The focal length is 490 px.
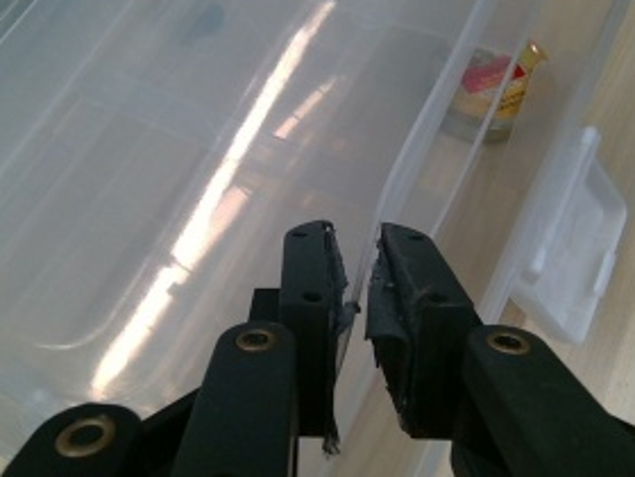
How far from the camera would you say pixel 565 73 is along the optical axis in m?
0.31

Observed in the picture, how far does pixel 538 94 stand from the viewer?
306mm

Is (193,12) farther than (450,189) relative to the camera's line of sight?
Yes

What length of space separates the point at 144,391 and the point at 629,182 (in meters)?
0.29

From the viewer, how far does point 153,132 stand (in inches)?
11.65

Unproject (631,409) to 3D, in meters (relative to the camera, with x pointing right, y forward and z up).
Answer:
(0.146, 0.228, -0.080)

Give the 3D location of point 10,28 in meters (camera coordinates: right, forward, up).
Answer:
(-0.200, 0.314, 0.136)

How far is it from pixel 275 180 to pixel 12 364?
0.547ft

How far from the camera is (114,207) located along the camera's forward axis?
281 mm

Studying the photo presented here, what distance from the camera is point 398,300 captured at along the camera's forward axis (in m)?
0.09

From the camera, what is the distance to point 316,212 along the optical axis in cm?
27.1

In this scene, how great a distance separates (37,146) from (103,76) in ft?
0.20

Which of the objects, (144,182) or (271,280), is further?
(144,182)

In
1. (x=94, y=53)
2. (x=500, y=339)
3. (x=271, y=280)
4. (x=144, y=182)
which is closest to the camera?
(x=500, y=339)

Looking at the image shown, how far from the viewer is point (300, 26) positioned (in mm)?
315

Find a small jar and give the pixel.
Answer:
(493, 94)

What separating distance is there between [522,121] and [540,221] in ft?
0.52

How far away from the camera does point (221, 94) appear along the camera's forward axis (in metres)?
0.30
